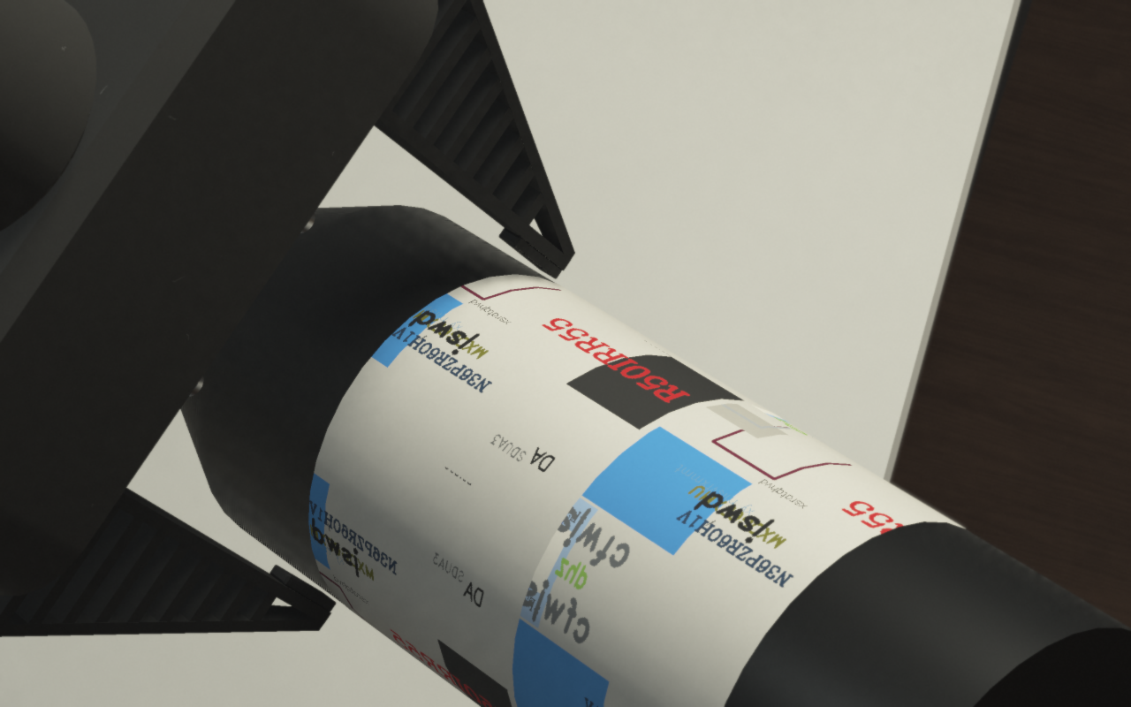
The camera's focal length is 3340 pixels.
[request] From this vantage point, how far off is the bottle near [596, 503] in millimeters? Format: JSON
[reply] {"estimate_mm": 590}
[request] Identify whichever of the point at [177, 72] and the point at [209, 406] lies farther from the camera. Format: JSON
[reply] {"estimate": "point at [209, 406]"}
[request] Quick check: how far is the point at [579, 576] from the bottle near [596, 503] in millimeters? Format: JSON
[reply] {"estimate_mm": 14}
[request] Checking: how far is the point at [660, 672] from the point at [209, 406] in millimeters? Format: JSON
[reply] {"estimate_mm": 129}
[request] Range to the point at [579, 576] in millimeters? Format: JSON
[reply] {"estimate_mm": 586}
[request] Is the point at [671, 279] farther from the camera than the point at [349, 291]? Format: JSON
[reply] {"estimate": true}
